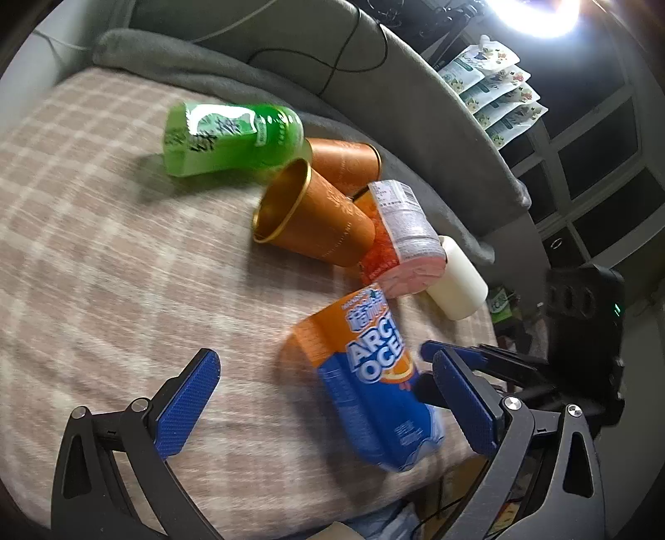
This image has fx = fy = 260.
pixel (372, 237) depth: 21 cm
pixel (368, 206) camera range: 23 cm
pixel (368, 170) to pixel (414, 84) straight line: 17 cm
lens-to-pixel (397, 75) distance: 25 cm
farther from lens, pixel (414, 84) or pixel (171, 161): pixel (414, 84)
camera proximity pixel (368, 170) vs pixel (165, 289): pixel (165, 289)
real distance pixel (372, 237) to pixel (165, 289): 16 cm
